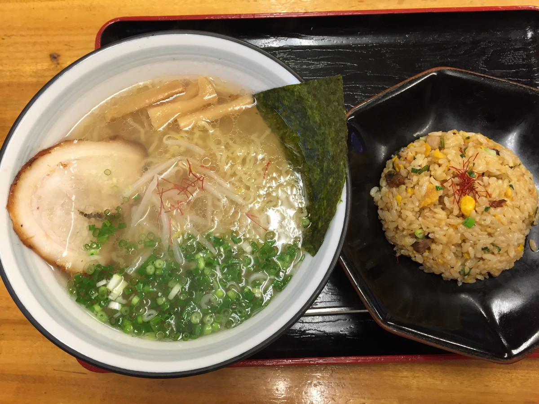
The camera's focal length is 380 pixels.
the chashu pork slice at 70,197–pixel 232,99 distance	11.4 centimetres.
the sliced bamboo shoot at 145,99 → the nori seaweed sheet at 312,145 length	10.8 centimetres.
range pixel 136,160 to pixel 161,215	3.8 centimetres.
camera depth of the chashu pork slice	22.7 centimetres.
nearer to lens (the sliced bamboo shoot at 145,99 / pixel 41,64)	The sliced bamboo shoot at 145,99.
